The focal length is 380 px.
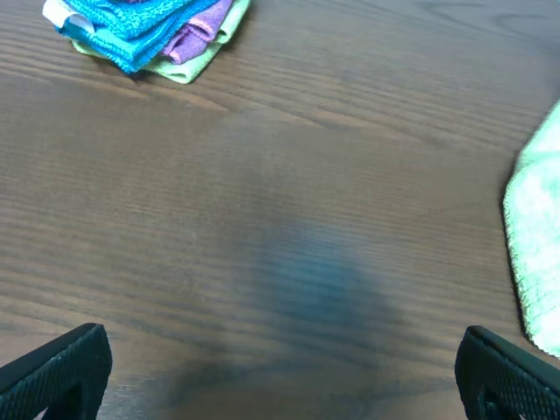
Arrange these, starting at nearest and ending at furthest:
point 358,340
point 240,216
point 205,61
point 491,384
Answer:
1. point 491,384
2. point 358,340
3. point 240,216
4. point 205,61

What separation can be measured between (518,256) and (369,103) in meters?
0.166

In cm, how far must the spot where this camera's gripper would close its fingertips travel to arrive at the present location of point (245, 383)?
10.5

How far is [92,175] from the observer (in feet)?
0.791

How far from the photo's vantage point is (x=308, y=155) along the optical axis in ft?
0.917

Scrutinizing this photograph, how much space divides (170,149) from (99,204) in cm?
6.1

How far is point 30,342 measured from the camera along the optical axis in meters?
0.180

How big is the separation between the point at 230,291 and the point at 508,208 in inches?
8.26

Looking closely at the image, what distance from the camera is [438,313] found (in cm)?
22.2

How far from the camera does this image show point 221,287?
0.693ft

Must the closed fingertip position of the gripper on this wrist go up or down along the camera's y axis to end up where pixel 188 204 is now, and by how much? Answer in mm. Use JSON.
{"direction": "up", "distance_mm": 37}

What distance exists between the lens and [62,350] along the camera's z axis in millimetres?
77

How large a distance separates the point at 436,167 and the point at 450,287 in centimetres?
10.2

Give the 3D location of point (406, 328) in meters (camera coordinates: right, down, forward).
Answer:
(0.072, 0.067, 0.214)

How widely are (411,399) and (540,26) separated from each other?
0.504 metres

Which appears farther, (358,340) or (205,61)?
(205,61)

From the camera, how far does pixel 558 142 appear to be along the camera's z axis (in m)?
0.307

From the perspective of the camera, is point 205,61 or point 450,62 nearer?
point 205,61

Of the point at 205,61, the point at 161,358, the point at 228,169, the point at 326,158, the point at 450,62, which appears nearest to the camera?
the point at 161,358

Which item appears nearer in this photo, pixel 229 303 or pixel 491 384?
pixel 491 384

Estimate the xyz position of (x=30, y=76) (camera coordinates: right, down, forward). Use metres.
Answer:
(-0.188, -0.101, 0.284)

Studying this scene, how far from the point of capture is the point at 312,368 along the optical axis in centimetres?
19.4

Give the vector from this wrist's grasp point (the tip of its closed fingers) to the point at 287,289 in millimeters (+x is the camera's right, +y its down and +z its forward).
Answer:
(5, 12, 121)

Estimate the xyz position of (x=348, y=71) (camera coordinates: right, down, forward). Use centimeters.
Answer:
(6.3, -12.8, 35.0)

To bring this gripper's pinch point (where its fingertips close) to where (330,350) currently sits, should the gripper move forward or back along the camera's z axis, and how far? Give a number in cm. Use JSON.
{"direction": "forward", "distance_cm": 10.5}

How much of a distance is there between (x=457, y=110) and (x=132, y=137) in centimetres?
27.8

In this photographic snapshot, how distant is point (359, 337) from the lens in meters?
0.207
